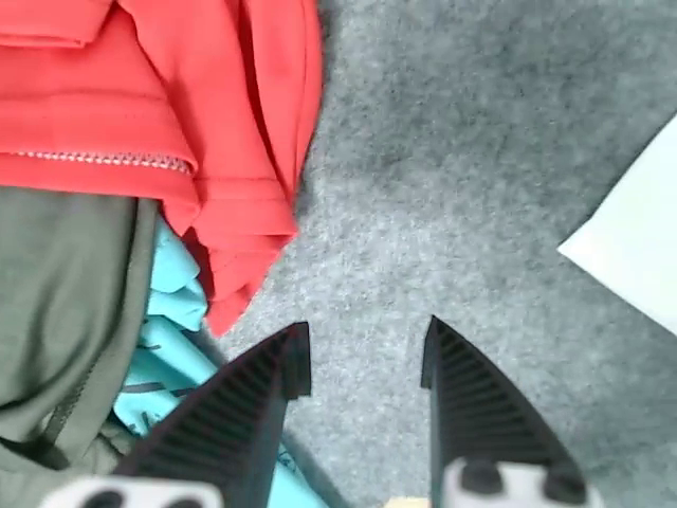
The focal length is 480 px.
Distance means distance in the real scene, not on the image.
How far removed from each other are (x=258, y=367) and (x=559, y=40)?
144mm

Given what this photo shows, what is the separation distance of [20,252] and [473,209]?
0.151m

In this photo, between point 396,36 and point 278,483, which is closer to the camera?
point 396,36

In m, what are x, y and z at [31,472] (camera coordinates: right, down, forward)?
(-0.113, 0.080, 0.176)

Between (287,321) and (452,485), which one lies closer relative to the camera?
(452,485)

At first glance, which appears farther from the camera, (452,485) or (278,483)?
(278,483)

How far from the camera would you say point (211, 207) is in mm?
154

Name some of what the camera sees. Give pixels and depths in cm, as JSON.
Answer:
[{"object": "teal shirt", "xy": [175, 350], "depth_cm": 18.7}, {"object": "olive-grey garment", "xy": [63, 307], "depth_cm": 15.3}, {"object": "red shirt", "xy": [160, 95], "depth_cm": 14.2}]

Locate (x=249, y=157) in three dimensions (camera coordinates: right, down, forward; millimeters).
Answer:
(-28, -31, 153)

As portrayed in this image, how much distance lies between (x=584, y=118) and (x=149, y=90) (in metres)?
0.145

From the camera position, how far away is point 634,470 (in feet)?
0.688

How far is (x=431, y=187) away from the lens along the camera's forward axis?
0.178 m

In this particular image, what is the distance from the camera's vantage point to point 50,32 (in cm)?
12.5

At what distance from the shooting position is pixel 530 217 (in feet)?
0.593

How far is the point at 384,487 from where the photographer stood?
21.7cm

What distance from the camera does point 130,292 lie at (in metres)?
0.158

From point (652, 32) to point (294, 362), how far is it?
160mm

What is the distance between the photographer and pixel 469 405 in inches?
3.75
